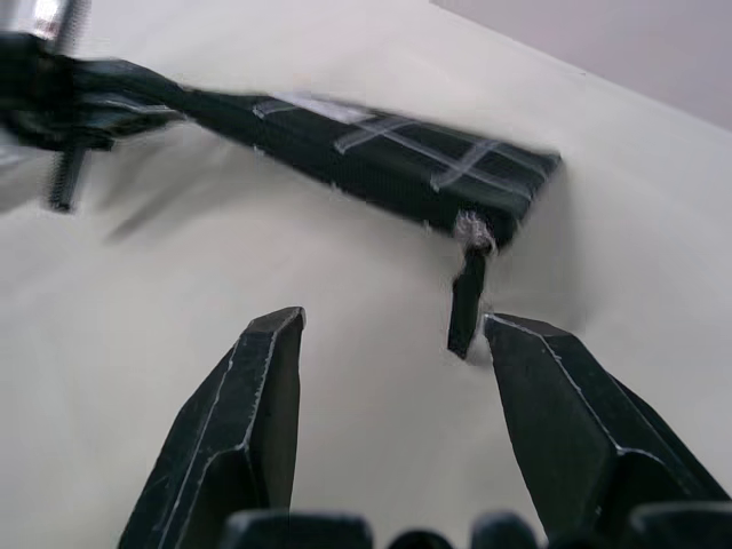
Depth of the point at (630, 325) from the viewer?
The point at (630, 325) sits about 0.186 m away.
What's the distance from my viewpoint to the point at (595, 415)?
0.063 m from the camera.
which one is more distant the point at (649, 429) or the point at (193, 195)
The point at (193, 195).
